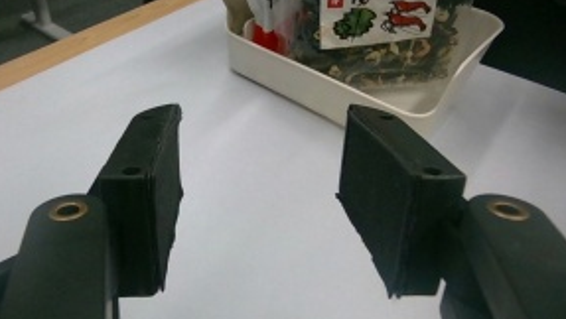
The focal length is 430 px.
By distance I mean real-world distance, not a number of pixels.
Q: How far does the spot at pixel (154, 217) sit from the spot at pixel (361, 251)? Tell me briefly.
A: Approximately 0.254 m.
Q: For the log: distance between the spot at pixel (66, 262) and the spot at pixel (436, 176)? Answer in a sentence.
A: I get 0.066 m.
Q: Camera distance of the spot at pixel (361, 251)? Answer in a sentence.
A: The spot at pixel (361, 251) sits about 0.315 m away.
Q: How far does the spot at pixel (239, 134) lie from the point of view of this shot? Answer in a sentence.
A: It's roughly 0.389 m from the lens.
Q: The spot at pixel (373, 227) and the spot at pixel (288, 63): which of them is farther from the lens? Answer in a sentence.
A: The spot at pixel (288, 63) is further.
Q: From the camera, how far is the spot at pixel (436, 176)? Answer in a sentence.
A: It's 0.083 m away.
